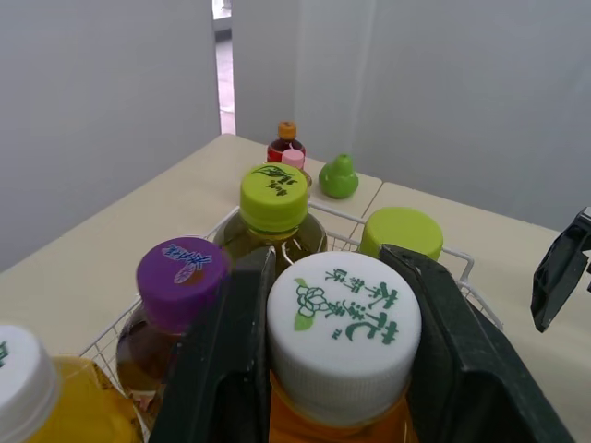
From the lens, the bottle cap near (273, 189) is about 16.6 centimeters away.
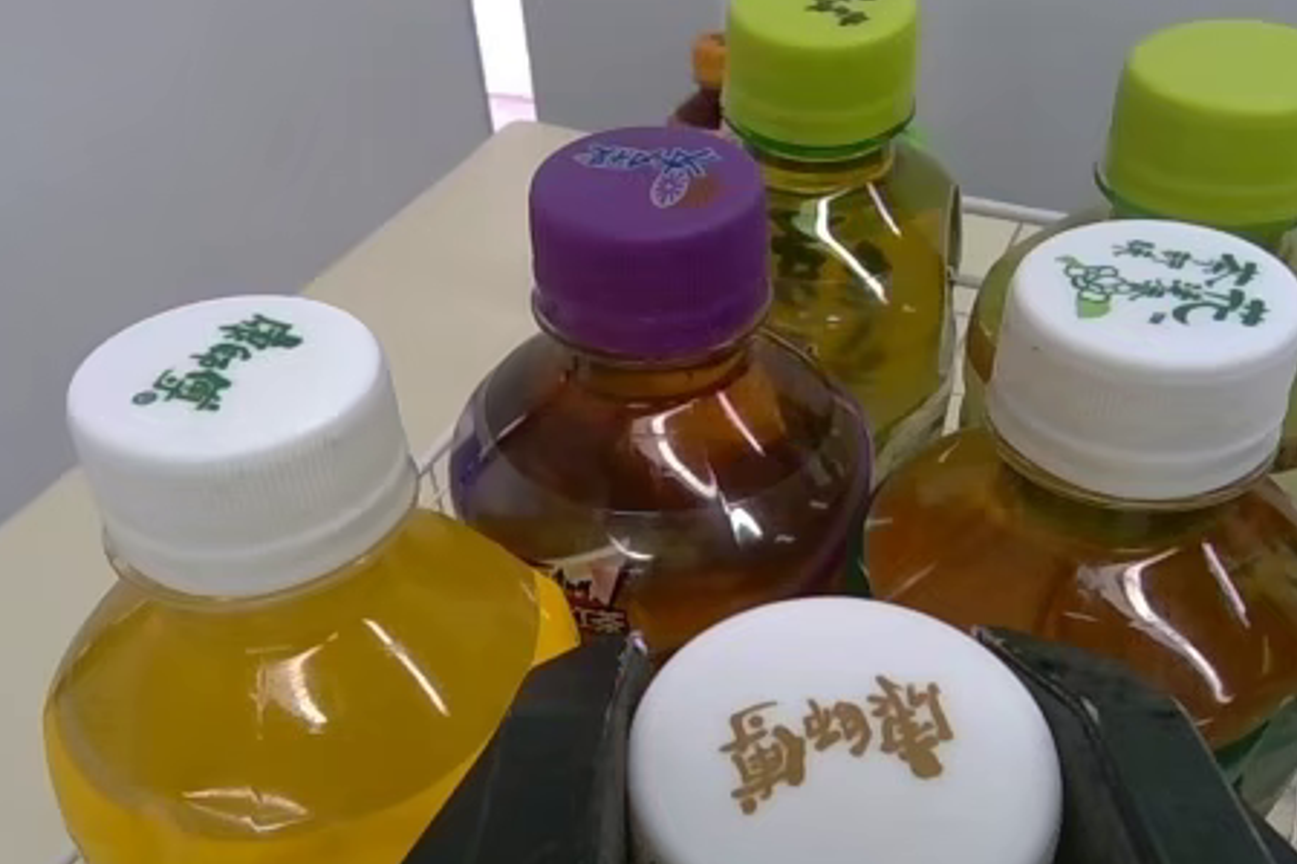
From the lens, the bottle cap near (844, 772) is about 7.6 centimeters away.
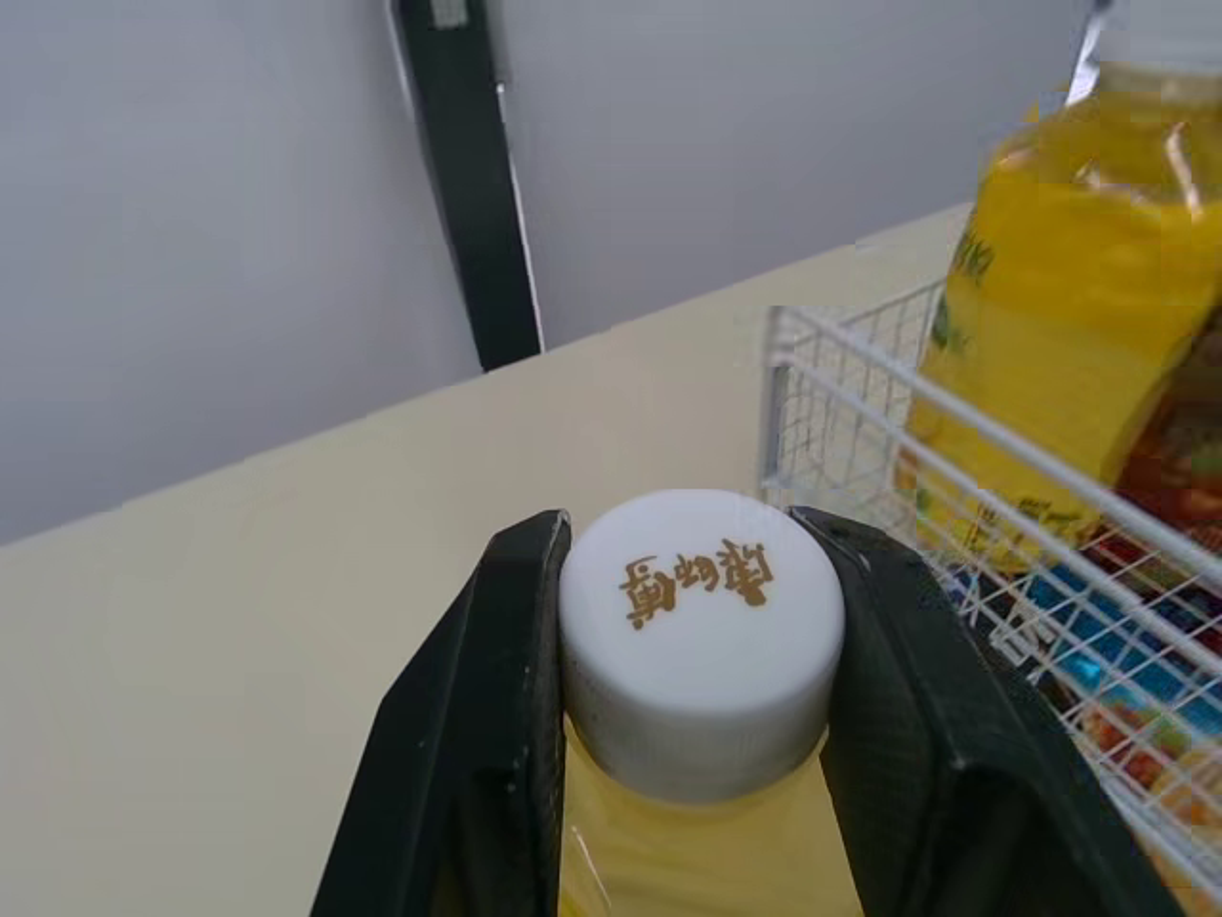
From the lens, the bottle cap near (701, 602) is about 7.7 centimeters away.
